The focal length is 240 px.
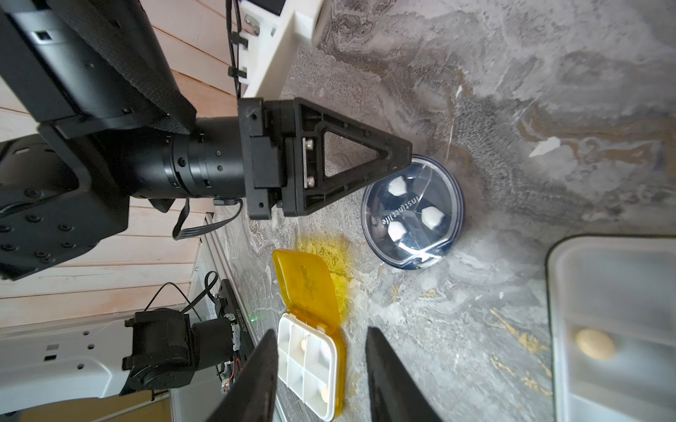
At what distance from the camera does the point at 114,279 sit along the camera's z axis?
53.7cm

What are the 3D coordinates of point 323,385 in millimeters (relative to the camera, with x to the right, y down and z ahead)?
(-1, 149, 211)

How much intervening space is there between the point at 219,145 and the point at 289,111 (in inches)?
1.92

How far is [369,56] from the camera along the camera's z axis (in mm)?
228

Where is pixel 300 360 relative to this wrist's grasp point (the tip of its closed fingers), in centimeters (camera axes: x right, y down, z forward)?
(-2.5, 9.1, 13.9)

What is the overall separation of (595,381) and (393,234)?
0.370 feet

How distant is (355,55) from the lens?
0.243 meters

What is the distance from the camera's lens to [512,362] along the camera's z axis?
5.08 inches

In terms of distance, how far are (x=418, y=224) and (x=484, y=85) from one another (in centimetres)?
9.3

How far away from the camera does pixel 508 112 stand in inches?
5.50

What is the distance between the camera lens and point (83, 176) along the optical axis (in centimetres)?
13.1

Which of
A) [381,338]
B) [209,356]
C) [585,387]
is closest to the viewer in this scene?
[381,338]

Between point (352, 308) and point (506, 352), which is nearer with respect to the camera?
point (506, 352)

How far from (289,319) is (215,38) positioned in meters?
0.478

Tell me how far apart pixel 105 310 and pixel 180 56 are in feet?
1.836

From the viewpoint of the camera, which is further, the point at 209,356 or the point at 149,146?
the point at 209,356

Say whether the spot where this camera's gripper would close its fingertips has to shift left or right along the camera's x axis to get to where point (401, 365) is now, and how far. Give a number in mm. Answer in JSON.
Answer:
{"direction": "right", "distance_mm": 23}

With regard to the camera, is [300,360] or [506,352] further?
[300,360]

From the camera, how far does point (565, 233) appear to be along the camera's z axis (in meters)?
0.118

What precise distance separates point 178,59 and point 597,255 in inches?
22.36

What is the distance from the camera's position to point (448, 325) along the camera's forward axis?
155mm

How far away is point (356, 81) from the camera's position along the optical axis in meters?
0.238

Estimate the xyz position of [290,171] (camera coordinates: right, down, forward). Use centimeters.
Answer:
(-1.9, -1.9, 13.2)

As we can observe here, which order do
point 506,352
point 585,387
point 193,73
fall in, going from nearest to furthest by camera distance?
point 585,387 → point 506,352 → point 193,73

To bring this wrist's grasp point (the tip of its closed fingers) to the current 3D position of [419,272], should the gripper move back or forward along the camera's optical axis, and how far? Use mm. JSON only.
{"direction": "forward", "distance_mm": 77}

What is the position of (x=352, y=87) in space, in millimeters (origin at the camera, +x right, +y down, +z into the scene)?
(29, -115, 242)

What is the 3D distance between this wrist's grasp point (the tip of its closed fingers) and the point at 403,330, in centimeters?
10.8
